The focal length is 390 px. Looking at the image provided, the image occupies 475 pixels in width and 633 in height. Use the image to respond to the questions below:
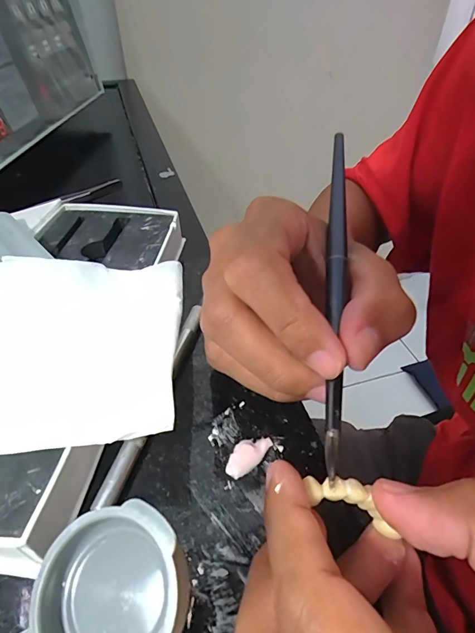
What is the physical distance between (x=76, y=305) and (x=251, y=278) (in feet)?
0.332

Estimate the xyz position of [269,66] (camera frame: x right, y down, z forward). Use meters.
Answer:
(0.083, -0.651, 1.028)

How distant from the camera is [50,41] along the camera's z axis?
1.489ft

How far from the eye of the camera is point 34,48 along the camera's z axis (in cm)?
42.3

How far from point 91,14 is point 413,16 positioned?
74.1 cm

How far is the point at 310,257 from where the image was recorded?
164 millimetres

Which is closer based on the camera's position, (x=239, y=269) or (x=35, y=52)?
(x=239, y=269)

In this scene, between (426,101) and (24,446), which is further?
(426,101)

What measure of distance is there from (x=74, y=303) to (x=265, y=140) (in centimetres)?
115.8

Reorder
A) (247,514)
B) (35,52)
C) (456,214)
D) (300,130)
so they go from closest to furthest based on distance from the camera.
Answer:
(247,514), (456,214), (35,52), (300,130)

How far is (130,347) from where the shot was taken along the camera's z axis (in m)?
0.170

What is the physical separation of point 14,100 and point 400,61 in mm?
945

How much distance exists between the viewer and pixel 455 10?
3.070 feet

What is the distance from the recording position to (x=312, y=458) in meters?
0.165

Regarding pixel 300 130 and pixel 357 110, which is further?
pixel 300 130

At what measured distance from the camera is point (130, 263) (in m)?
0.228

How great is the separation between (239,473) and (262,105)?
46.86 inches

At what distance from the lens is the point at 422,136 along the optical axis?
0.983ft

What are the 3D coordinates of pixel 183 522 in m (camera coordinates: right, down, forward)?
(-0.020, 0.077, 0.147)

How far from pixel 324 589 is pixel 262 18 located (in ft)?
3.336

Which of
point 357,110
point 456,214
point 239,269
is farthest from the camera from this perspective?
point 357,110

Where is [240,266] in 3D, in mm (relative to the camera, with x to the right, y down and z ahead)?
(1, -16, 127)

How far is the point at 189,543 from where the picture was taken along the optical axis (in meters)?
0.142
